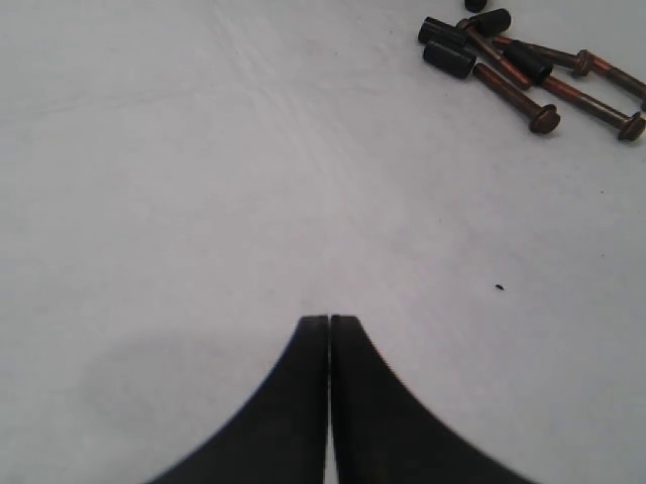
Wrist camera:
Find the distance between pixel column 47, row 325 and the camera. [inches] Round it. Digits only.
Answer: 8
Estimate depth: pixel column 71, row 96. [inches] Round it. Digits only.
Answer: 11
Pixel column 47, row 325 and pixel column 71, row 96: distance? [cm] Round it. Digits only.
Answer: 14
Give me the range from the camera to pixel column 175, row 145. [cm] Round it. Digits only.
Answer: 27
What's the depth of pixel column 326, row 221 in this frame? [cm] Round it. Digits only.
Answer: 25
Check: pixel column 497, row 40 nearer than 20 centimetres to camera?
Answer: Nope
